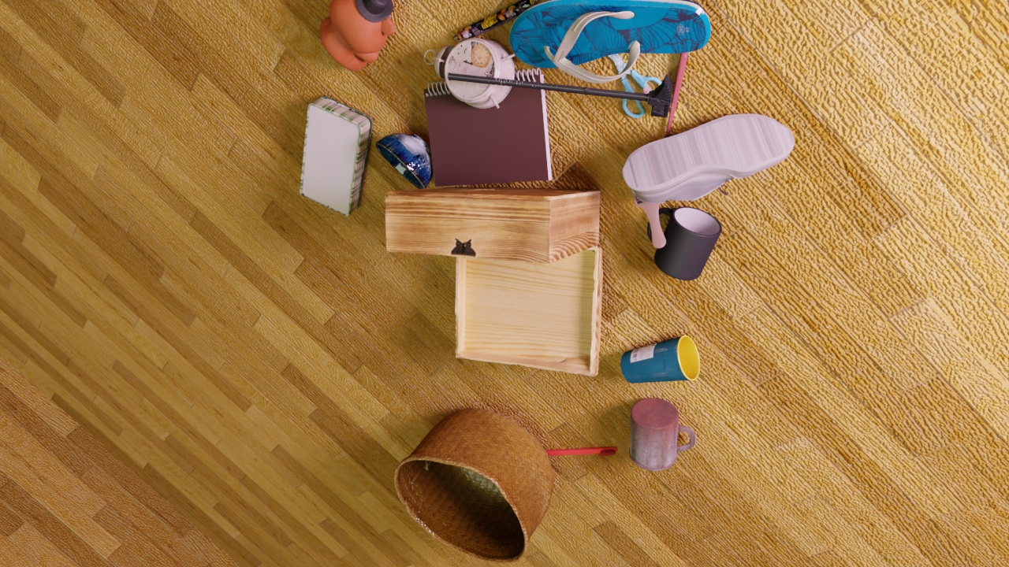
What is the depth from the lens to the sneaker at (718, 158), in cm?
105.0
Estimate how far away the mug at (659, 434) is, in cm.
134.5
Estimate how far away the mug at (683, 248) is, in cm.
113.2
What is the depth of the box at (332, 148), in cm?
133.5
